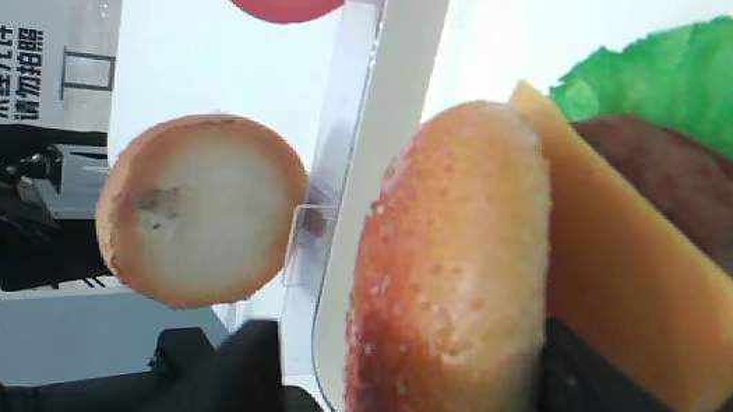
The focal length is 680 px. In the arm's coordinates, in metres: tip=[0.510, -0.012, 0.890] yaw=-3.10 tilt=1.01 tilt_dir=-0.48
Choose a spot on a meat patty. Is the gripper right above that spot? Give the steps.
Meat patty: pixel (683, 180)
Spot straight below the gripper: (401, 362)
Gap right in the picture ≈ 0.024 m
Gap up in the picture ≈ 0.034 m
Picture right, in the arm's axes = (cos(yaw), sin(yaw)) = (cos(-3.10), sin(-3.10)) = (-0.999, -0.042)
Picture up, in the arm's axes = (-sin(yaw), cos(yaw)) = (0.042, -0.999)
Move = gap right × picture right + gap up × picture up = 0.024 × (-0.999, -0.042) + 0.034 × (0.042, -0.999) = (-0.023, -0.035) m
New position = tip + move = (0.510, -0.012) + (-0.023, -0.035) = (0.487, -0.047) m
Length of the move = √((-0.023)² + (-0.035)²) = 0.042 m
Lined up (within 0.02 m)? 0.042 ≥ 0.02, so no
